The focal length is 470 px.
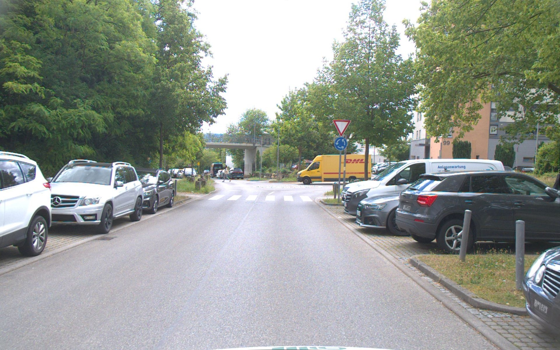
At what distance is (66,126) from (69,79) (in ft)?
7.68

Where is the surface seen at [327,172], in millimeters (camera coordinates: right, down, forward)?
(4029, 53, 44337)

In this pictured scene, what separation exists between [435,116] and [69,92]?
64.7 ft

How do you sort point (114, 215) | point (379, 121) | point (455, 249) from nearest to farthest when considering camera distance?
point (455, 249) → point (114, 215) → point (379, 121)

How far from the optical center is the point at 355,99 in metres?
24.2

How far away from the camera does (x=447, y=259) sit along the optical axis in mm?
7717

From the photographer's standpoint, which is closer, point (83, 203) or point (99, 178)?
point (83, 203)

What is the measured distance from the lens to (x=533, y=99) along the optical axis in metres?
22.7

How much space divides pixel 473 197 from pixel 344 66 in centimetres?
1388

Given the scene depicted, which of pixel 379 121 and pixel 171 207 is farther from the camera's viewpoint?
pixel 379 121

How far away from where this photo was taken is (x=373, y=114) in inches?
933

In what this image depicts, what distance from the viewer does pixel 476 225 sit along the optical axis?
29.0 feet

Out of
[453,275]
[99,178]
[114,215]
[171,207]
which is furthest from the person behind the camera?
[171,207]

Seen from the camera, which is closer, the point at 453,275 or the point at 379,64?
the point at 453,275

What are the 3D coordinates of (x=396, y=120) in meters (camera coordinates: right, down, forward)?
(4.96, -2.21, 20.88)

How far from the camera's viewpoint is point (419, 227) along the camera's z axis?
29.0 ft

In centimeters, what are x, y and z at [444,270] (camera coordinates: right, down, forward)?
(235, 137, 689)

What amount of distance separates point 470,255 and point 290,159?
60.6 meters

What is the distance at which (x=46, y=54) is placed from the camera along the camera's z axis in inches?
734

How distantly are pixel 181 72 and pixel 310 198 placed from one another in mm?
9852

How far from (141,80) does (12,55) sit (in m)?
5.09

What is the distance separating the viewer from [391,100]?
20976mm

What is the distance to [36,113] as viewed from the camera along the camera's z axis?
16.1 m
